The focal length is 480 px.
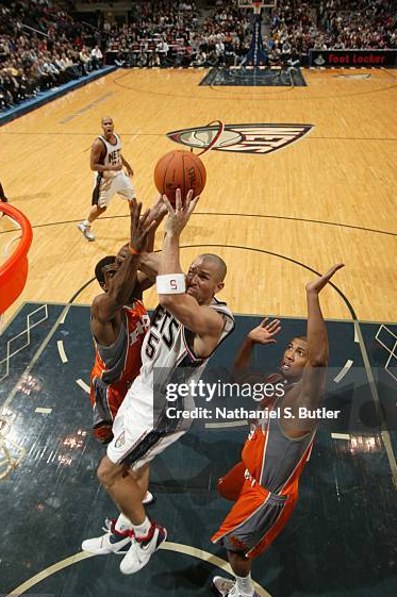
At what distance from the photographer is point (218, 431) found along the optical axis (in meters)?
3.84

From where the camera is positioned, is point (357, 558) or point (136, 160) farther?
point (136, 160)

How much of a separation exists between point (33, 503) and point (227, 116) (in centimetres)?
1236

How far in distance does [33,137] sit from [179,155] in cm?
976

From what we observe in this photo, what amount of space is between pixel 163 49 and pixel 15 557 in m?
24.9

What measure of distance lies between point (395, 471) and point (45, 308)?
12.5 feet

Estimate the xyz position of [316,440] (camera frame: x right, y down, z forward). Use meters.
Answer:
(0.92, 1.10, 3.74)

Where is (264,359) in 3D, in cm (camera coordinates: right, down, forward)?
(62, 57, 448)

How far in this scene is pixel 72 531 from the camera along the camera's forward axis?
10.2ft

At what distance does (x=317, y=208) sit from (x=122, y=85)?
13773 millimetres

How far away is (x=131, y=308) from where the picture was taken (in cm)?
322

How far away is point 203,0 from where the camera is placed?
29.8 metres

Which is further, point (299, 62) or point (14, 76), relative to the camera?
point (299, 62)

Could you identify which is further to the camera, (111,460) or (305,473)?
(305,473)

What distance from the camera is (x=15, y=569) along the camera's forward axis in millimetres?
2901

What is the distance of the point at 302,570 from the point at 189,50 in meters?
25.0

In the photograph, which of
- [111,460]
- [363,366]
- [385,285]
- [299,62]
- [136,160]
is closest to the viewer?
[111,460]

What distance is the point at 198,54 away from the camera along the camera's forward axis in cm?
2346

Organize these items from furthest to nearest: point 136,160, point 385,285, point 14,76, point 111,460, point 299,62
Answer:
point 299,62
point 14,76
point 136,160
point 385,285
point 111,460

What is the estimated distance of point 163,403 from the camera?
2.65 meters

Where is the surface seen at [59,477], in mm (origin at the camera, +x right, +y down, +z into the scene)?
(-1001, 1283, 3477)

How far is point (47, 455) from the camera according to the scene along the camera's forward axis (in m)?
3.64

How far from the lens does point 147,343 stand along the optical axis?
2.71 m
